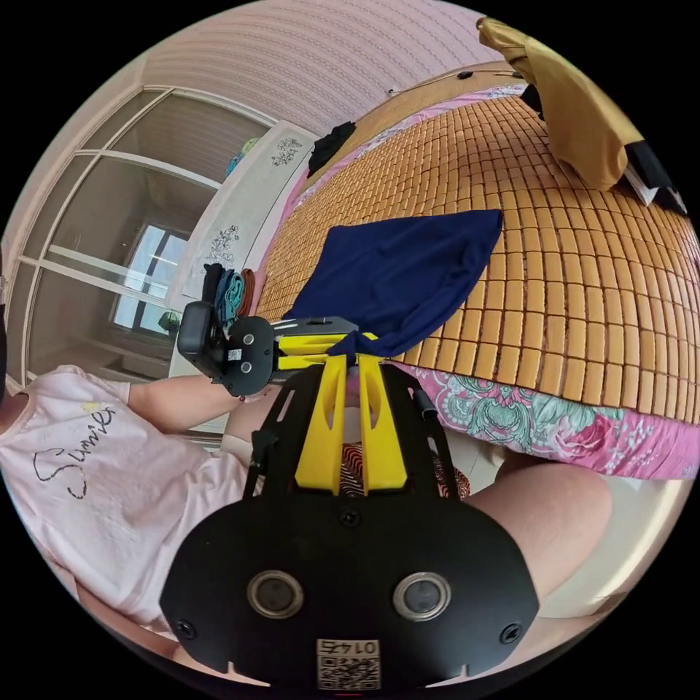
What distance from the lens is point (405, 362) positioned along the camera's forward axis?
0.27 m

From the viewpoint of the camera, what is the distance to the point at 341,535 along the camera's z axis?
3.9 centimetres

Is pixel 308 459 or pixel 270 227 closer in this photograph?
pixel 308 459

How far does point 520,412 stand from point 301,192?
150.0cm

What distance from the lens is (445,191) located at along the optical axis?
10.20 inches

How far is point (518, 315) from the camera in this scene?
0.543 ft

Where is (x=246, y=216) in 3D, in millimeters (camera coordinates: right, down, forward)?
(-673, -908, 1047)

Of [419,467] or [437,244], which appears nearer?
[419,467]

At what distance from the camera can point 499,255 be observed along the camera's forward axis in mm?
187

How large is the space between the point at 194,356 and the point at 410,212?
39.2cm

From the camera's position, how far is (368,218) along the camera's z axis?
0.41 meters

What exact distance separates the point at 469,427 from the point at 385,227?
13.61 inches

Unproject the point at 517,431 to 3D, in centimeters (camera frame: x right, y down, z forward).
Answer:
(16.2, 7.2, 15.2)

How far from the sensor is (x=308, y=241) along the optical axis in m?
0.62

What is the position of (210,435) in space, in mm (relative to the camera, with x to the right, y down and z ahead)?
(-1082, 604, 1301)

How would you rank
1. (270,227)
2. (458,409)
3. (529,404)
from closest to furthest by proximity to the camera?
1. (529,404)
2. (458,409)
3. (270,227)

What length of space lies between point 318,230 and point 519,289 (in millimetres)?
612

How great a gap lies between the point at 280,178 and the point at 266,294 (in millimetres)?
1045

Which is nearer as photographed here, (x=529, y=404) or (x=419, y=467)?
(x=419, y=467)

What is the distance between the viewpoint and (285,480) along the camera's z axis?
0.06 meters

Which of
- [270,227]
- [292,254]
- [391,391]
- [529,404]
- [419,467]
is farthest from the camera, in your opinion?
[270,227]

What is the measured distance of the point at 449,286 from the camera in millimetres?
223

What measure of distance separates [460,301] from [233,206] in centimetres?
148.1
